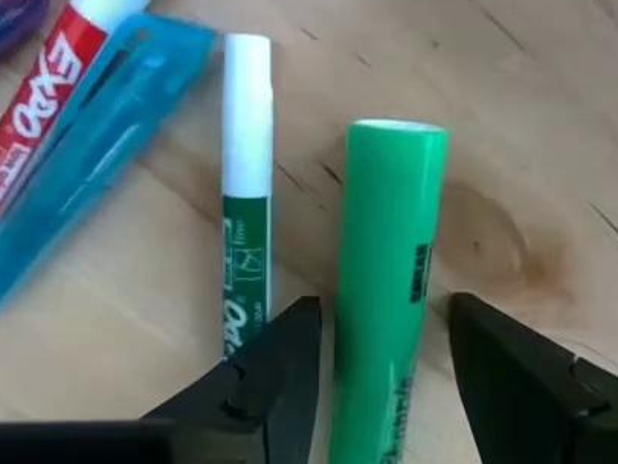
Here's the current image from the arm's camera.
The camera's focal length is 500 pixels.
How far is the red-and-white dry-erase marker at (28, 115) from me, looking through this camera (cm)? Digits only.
9.3
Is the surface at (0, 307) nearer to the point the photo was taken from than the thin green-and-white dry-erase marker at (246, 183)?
Nope
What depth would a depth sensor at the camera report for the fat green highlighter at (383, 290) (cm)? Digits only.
9.1
